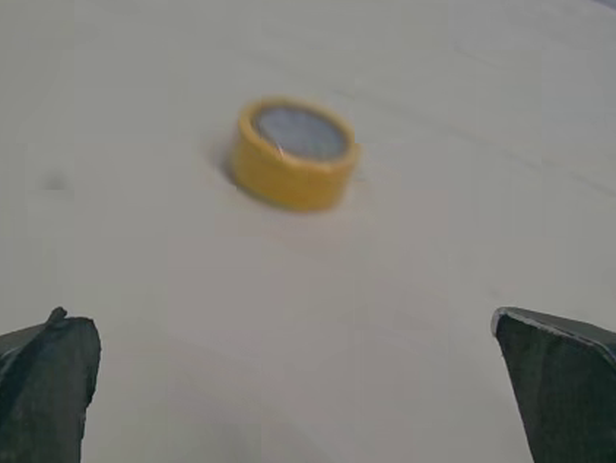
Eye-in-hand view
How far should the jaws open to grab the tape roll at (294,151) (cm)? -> 4.3 centimetres, roughly.
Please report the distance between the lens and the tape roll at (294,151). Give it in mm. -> Maybe 206 millimetres.
